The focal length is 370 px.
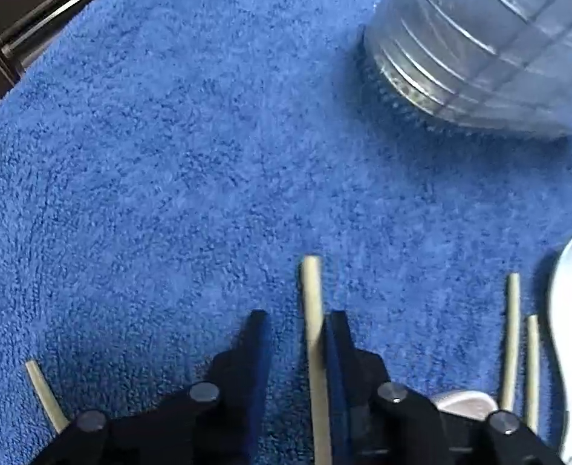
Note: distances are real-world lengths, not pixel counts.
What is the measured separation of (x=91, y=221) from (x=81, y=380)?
0.06 meters

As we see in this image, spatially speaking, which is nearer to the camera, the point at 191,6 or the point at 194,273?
the point at 194,273

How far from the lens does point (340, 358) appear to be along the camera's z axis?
98mm

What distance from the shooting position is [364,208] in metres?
0.14

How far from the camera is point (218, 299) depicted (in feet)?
0.41

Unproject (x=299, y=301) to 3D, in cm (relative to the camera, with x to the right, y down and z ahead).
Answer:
(0.4, 2.4, 12.9)

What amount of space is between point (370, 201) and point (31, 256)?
13.4cm

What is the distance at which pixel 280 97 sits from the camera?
0.477 ft

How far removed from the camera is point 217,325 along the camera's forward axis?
123 millimetres

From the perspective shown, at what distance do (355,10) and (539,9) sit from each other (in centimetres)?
10.0

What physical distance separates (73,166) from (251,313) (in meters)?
0.09

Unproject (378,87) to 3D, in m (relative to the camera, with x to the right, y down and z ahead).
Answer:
(0.041, -0.065, 0.154)

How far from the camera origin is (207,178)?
0.13 meters

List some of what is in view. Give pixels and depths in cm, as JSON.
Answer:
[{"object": "chopstick", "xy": [318, 398], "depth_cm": 11.9}]

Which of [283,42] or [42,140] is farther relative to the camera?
[283,42]

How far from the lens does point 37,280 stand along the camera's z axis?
0.380ft

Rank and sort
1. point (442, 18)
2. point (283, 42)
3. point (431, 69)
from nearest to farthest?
1. point (442, 18)
2. point (431, 69)
3. point (283, 42)

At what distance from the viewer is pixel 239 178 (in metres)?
0.14
